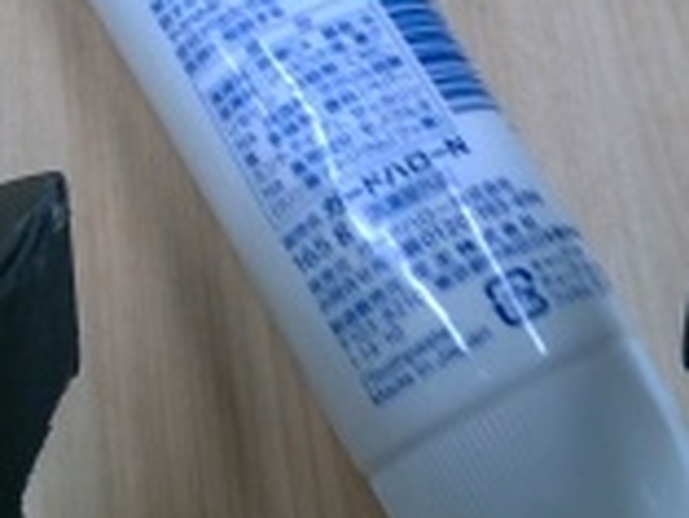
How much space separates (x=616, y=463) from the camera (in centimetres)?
12.0

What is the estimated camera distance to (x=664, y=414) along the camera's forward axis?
0.405 feet

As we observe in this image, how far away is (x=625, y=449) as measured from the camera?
12.0 centimetres

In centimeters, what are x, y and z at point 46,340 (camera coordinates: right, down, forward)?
(-2.7, 0.7, 8.5)

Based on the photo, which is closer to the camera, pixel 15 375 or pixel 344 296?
pixel 15 375

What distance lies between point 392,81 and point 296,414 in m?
0.05

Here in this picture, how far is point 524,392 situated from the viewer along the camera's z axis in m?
0.12

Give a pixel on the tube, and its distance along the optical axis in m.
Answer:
[340,142], 0.120 m

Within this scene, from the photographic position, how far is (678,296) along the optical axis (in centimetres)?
15.5

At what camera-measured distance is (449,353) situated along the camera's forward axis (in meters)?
0.12

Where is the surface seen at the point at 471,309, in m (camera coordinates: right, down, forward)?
(0.015, 0.006, 0.117)

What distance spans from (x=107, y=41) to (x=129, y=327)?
0.05 meters

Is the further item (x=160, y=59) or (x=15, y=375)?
(x=160, y=59)

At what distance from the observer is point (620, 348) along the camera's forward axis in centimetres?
11.6

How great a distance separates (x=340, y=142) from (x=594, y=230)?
2.17 inches

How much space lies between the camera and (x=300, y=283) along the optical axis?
0.12 meters

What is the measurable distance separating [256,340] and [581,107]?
0.07m
